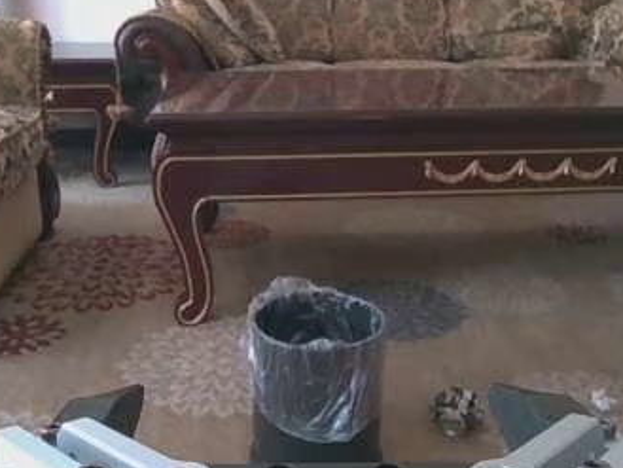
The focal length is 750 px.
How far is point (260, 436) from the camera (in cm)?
121.6
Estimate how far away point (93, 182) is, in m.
3.030
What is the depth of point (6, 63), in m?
2.137
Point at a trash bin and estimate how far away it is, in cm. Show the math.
Location: (338, 408)
Edges: (252, 370), (381, 370)
Size in pixels = 381 - 252 = 129 px
Real size ≈ 19.9 cm
Distance = focal length × real size / size in pixels = 750 × 19.9 / 129 = 115.7 cm
